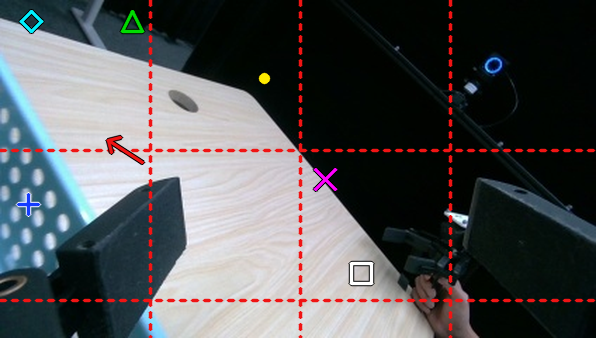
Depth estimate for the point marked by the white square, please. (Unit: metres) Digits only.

0.5

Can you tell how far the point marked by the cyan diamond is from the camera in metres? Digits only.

1.5

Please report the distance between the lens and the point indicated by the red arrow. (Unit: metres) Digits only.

0.3

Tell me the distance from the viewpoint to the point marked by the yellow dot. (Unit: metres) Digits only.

1.7

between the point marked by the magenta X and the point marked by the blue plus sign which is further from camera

point marked by the magenta X

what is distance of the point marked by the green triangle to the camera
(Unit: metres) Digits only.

2.3

